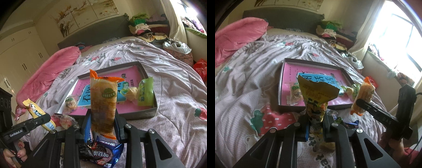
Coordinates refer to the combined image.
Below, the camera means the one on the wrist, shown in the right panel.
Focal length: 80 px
So how far is pixel column 356, row 100 from the yellow snack packet at column 317, row 98, in centimetres? Number only.

16.4

Depth comparison between the yellow snack packet at column 317, row 98 and pixel column 267, row 45: which is farther?

pixel column 267, row 45

Determine whether pixel column 318, row 99 is positioned farther from the camera than pixel column 255, row 61.

no

the depth at pixel column 381, row 118, in centimetres? Number only.

10.6

Give the 3D distance separating pixel column 271, row 144 and pixel column 267, row 45. I need it in centimetres. Number only.

52.8

From pixel column 381, row 118, how far is pixel column 383, row 76, in centimetres? Number only.

161.8

please estimate depth for pixel column 271, row 144
I need it in centimetres. Number only.

4.7

Pixel column 356, row 100 — depth, in centimetres? Number only.

19.4

